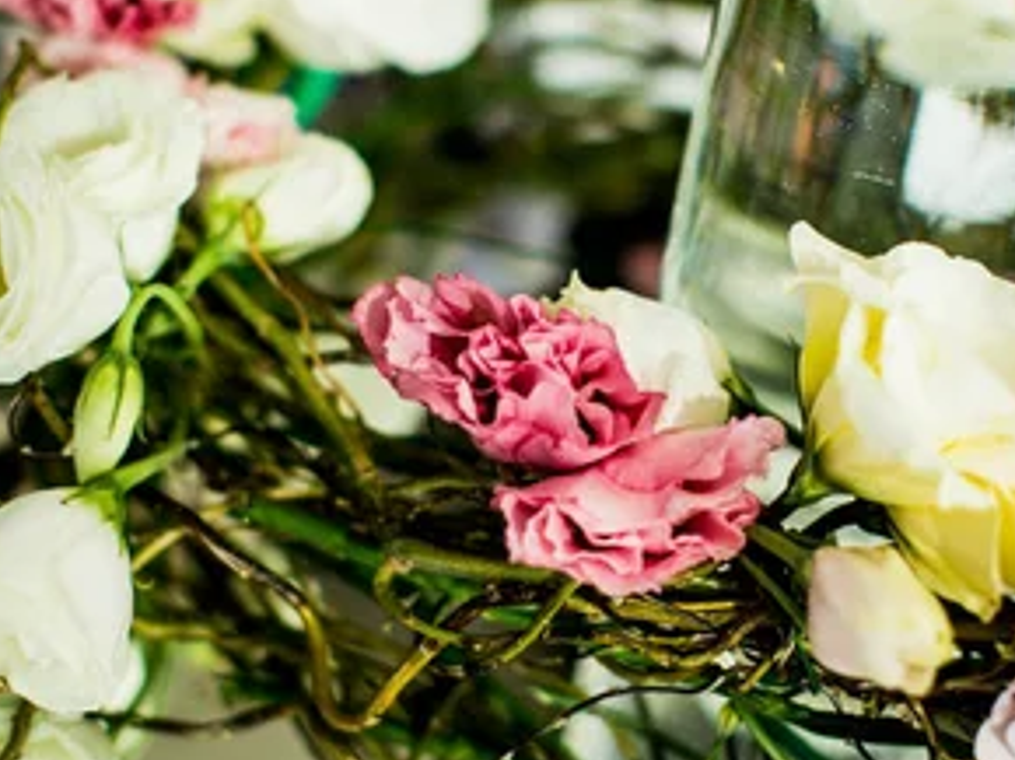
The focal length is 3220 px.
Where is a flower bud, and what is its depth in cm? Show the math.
Position in the image: (876, 618)
Edge pixels: (813, 558), (932, 684)
Size in the image = sqrt((932 - 813)**2 + (684 - 558)**2) = 173 px
Actual size ~ 3.1 cm
Distance from the camera = focal length * actual size / size in the image = 3220 * 3.1 / 173 = 57.7 cm
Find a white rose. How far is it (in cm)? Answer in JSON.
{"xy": [932, 408], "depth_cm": 57.3}
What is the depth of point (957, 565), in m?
0.584
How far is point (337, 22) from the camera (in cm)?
78.9
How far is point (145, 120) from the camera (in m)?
0.654
